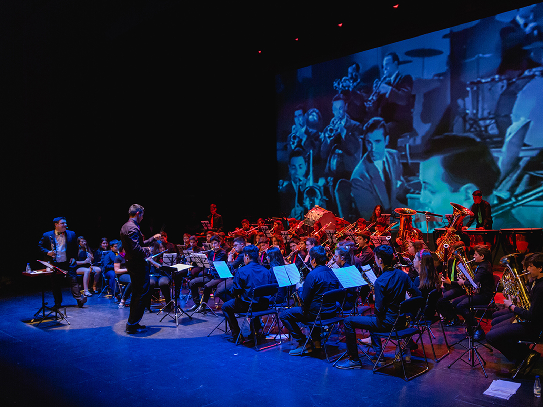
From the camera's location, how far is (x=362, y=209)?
43.0ft

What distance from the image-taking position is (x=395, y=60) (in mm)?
12235

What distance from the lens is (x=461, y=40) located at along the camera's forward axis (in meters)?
10.9

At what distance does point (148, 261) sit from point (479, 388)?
5122mm

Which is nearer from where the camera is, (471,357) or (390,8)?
(471,357)

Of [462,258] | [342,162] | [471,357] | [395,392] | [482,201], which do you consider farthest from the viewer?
[342,162]

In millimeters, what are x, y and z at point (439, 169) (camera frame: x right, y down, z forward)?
(4480, -922, 11373)

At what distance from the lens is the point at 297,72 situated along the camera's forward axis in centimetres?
1489

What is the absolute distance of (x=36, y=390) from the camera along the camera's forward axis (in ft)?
15.1

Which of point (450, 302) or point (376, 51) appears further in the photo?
point (376, 51)

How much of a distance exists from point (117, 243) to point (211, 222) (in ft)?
14.0

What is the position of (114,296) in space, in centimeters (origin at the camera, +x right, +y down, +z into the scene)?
(-352, 209, 959)

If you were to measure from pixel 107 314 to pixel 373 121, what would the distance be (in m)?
8.98

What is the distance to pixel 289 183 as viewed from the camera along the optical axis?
15171 millimetres

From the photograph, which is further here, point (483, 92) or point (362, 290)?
point (483, 92)

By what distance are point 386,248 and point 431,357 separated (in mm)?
1606

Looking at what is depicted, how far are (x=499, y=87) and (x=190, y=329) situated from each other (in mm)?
9047

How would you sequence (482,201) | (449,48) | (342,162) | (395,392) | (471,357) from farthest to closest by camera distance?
(342,162) → (449,48) → (482,201) → (471,357) → (395,392)

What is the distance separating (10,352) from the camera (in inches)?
233

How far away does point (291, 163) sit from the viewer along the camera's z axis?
1506 centimetres

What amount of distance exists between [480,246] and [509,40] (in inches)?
263

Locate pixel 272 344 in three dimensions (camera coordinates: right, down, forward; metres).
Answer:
(0.01, 1.98, 5.97)

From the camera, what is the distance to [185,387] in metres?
4.53
